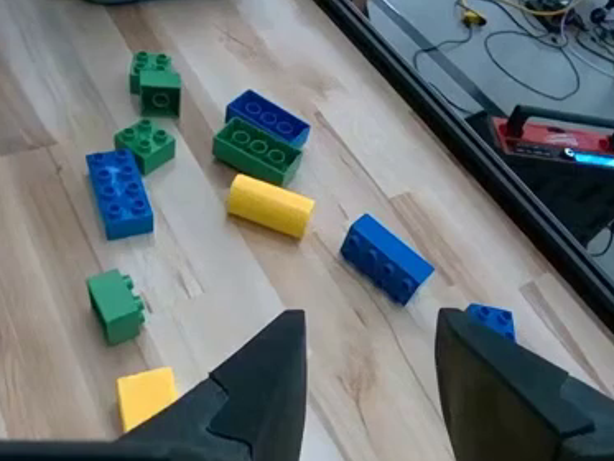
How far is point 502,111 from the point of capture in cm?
225.4

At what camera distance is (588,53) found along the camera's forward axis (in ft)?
9.069

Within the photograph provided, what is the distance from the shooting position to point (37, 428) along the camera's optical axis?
11.27 inches

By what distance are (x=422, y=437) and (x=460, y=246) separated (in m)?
0.166

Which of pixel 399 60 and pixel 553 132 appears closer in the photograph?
pixel 399 60

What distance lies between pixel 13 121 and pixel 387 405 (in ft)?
1.139

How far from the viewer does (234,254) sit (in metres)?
0.383

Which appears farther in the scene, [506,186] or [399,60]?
[399,60]

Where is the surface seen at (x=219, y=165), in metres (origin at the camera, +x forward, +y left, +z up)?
(0.432, 0.070, 0.052)

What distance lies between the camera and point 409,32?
2.485 meters

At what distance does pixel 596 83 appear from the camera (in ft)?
8.513

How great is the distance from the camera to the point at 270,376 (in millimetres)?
75

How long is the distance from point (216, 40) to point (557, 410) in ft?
1.728

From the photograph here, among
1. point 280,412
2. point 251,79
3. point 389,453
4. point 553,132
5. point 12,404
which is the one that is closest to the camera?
point 280,412

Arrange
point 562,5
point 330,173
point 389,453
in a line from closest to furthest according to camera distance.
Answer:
1. point 389,453
2. point 330,173
3. point 562,5

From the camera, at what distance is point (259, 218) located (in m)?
0.391

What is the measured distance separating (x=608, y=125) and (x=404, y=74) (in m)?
1.129

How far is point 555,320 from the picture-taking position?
409 mm

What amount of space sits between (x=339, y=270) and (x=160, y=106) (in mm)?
201

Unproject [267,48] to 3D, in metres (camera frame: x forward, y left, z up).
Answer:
(0.543, 0.039, 0.183)

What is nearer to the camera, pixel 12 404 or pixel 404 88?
pixel 12 404

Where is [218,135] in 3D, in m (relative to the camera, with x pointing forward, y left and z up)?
(0.422, 0.069, 0.074)

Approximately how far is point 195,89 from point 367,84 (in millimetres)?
174
